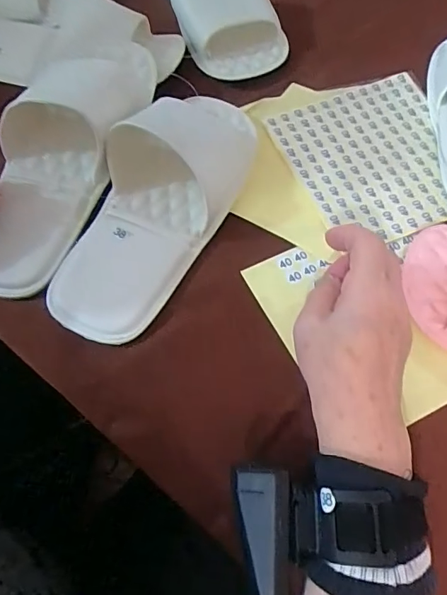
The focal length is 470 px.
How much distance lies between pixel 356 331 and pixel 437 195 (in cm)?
19.8

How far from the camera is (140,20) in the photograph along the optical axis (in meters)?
0.491

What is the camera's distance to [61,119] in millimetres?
436

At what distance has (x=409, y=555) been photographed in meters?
0.237

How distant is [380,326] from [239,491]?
0.402 feet

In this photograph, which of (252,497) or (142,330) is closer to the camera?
(252,497)

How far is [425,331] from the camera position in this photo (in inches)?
13.31

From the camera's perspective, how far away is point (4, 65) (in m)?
0.495

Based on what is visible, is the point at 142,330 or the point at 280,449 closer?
the point at 280,449

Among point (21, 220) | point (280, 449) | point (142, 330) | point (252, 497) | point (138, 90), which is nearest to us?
point (252, 497)

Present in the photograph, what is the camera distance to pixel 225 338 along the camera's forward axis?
0.350 metres

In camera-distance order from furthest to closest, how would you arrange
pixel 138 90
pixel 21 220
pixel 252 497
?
pixel 138 90, pixel 21 220, pixel 252 497

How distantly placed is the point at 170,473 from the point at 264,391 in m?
0.085

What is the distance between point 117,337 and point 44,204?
0.141 metres

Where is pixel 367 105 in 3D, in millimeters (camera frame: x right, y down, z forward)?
(139, -186, 456)

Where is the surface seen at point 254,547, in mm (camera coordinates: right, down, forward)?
(17, 137, 259)

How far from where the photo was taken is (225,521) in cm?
30.9

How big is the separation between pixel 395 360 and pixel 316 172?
20.9cm

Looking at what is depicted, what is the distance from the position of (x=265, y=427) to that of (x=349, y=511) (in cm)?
8.3

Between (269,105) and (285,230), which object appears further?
(269,105)

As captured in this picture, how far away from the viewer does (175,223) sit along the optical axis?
0.388m

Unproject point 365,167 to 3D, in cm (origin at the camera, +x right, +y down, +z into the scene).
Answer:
(12.6, -11.6, 41.9)

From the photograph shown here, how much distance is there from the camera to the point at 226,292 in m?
0.371
